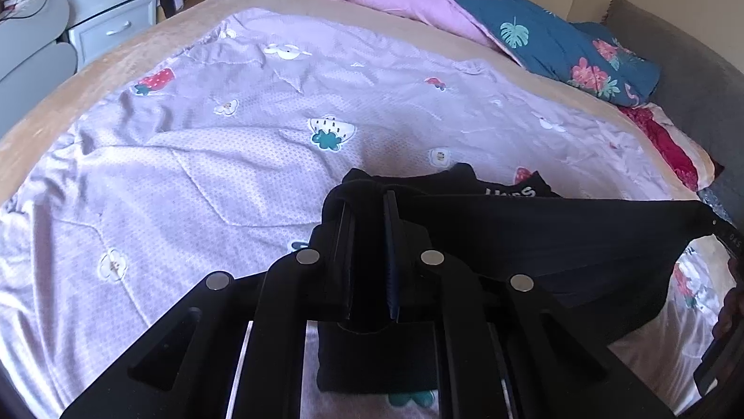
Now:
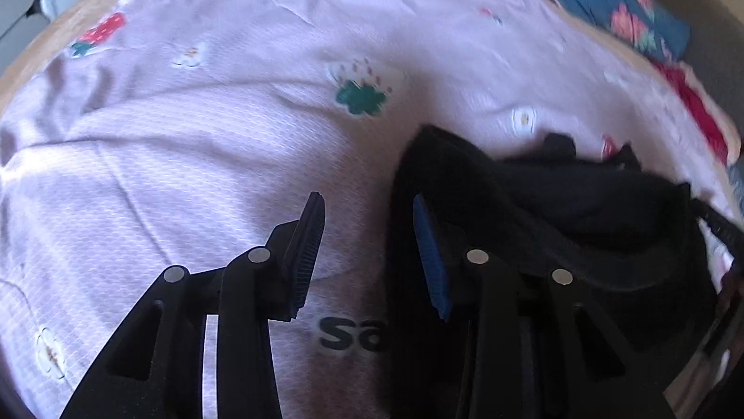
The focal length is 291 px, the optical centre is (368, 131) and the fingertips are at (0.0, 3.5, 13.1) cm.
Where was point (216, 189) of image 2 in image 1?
[245, 177]
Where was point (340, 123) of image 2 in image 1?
[313, 152]
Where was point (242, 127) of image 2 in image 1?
[259, 149]
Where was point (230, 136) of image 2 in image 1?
[252, 154]
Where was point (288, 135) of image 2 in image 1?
[284, 155]
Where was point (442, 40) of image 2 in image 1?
[389, 105]
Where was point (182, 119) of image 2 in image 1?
[226, 142]
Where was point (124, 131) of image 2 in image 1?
[189, 145]
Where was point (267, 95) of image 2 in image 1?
[274, 134]
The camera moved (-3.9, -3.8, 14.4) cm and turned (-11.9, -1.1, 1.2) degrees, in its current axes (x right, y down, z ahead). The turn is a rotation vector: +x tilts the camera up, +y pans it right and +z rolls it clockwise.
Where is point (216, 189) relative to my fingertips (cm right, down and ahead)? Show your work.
In image 1: (245, 177)
Lens distortion: noticeable, but triangulation still works here
Without the rotation = (245, 177) rotated by (11.9, 1.1, -1.2) degrees = (253, 119)
Shift in y = 119 - 189 = -70 px
Pixels from centre = 119 - 131 = -12 px
Depth = (focal length * move down - pixels from centre * move ahead) / shift = (291 * (-3.8) - (-12) * 14.4) / (-70) = (-1105.8 - (-172.8)) / (-70) = -933 / (-70) = 13.3 cm
Right of the camera: about -7.8 cm
Down from the camera: about 3.0 cm
Offset = (right, down, depth) - fingertips = (-7.8, 3.0, 13.3) - (0.0, 3.5, 13.1) = (-7.8, -0.5, 0.2) cm
Between the fingers? no
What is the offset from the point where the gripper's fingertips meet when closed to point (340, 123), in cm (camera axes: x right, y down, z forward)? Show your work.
In image 1: (313, 152)
Lens distortion: small
Without the rotation = (313, 152) rotated by (11.9, 1.1, -1.2) degrees = (318, 92)
Shift in y = 92 - 123 = -31 px
Pixels from centre = 92 - 131 = -39 px
Depth = (focal length * move down - pixels from centre * move ahead) / shift = (291 * (-3.8) - (-39) * 14.4) / (-31) = (-1105.8 - (-561.6)) / (-31) = -544.2 / (-31) = 17.6 cm
Right of the camera = (x - centre x) * depth / focal length = (340 - 368) * 17.6 / 291 = -1.7 cm
Down from the camera = (y - centre y) * depth / focal length = (123 - 131) * 17.6 / 291 = -0.5 cm
Offset = (right, down, depth) - fingertips = (-1.7, -0.5, 17.6) - (0.0, 3.5, 13.1) = (-1.7, -4.0, 4.5) cm
Between the fingers? no
